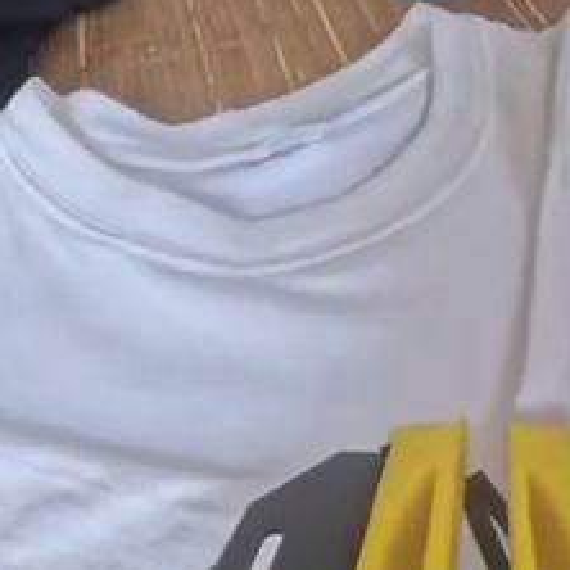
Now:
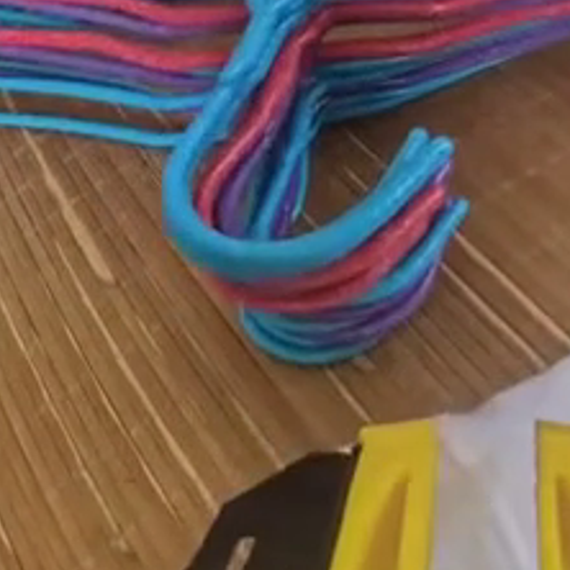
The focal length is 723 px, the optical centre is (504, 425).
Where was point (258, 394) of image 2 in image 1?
out of view
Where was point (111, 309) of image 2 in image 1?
out of view
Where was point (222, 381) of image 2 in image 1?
out of view
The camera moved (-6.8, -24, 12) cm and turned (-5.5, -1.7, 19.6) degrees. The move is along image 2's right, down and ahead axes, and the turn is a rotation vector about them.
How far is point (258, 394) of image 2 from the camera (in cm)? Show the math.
Same point in image 1: out of view, so can't triangulate
Estimated depth ≈ 23.7 cm
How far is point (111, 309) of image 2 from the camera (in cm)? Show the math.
Same point in image 1: out of view, so can't triangulate
Estimated depth ≈ 25.2 cm
